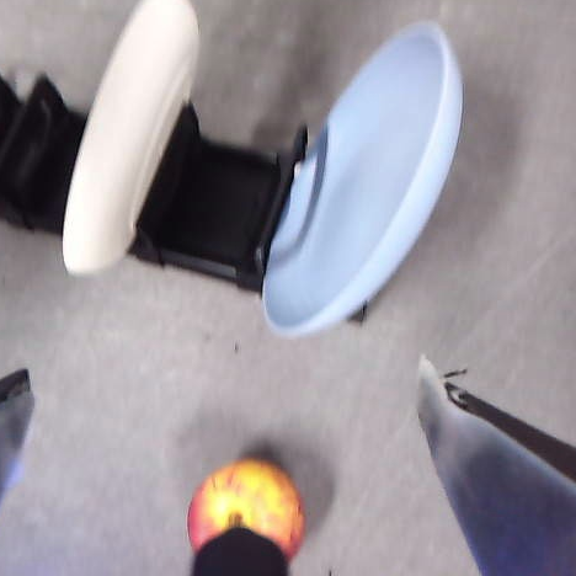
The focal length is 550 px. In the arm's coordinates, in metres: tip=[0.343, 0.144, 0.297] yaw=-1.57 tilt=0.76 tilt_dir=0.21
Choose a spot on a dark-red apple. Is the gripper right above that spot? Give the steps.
Dark-red apple: pixel (245, 504)
Where the gripper would land: (302, 456)
Gap right in the picture: about -0.031 m
Gap up in the picture: about -0.030 m
Picture right, in the arm's axes = (cos(yaw), sin(yaw)) = (cos(-1.57), sin(-1.57)) = (0.001, -1.000)
Picture up, in the arm's axes = (-sin(yaw), cos(yaw)) = (1.000, 0.001)
Move = gap right * picture right + gap up * picture up = -0.031 * (0.001, -1.000) + (-0.030) * (1.000, 0.001) = (-0.030, 0.031) m
Goal = tip + move = (0.343, 0.144) + (-0.030, 0.031) = (0.313, 0.175) m
Length of the move = sqrt((-0.030)^2 + 0.031^2) = 0.043 m
Lined up (within 0.02 m)? 0.043 >= 0.02, so no
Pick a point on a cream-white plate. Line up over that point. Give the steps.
Cream-white plate: pixel (133, 127)
Where the gripper would land: (302, 456)
Gap right in the picture: about -0.073 m
Gap up in the picture: about 0.158 m
Picture right, in the arm's axes = (cos(yaw), sin(yaw)) = (cos(-1.57), sin(-1.57)) = (0.001, -1.000)
Picture up, in the arm's axes = (-sin(yaw), cos(yaw)) = (1.000, 0.001)
Move = gap right * picture right + gap up * picture up = -0.073 * (0.001, -1.000) + 0.158 * (1.000, 0.001) = (0.158, 0.073) m
Goal = tip + move = (0.343, 0.144) + (0.158, 0.073) = (0.501, 0.217) m
Length of the move = sqrt(0.158^2 + 0.073^2) = 0.174 m
Lined up before the move (within 0.02 m)? 0.174 >= 0.02, so no
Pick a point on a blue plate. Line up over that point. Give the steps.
Blue plate: pixel (369, 181)
Where the gripper would land: (302, 456)
Gap right in the picture: about 0.055 m
Gap up in the picture: about 0.164 m
Picture right, in the arm's axes = (cos(yaw), sin(yaw)) = (cos(-1.57), sin(-1.57)) = (0.001, -1.000)
Picture up, in the arm's axes = (-sin(yaw), cos(yaw)) = (1.000, 0.001)
Move = gap right * picture right + gap up * picture up = 0.055 * (0.001, -1.000) + 0.164 * (1.000, 0.001) = (0.164, -0.055) m
Goal = tip + move = (0.343, 0.144) + (0.164, -0.055) = (0.507, 0.089) m
Length of the move = sqrt(0.164^2 + (-0.055)^2) = 0.173 m
Lined up before the move (within 0.02 m)? 0.173 >= 0.02, so no
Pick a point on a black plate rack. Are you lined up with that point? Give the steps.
Black plate rack: pixel (211, 213)
Where the gripper would land: (302, 456)
Gap right in the picture: about -0.066 m
Gap up in the picture: about 0.189 m
Picture right, in the arm's axes = (cos(yaw), sin(yaw)) = (cos(-1.57), sin(-1.57)) = (0.001, -1.000)
Picture up, in the arm's axes = (-sin(yaw), cos(yaw)) = (1.000, 0.001)
Move = gap right * picture right + gap up * picture up = -0.066 * (0.001, -1.000) + 0.189 * (1.000, 0.001) = (0.189, 0.066) m
Goal = tip + move = (0.343, 0.144) + (0.189, 0.066) = (0.532, 0.210) m
Length of the move = sqrt(0.189^2 + 0.066^2) = 0.200 m
Lined up (within 0.02 m)? 0.200 >= 0.02, so no
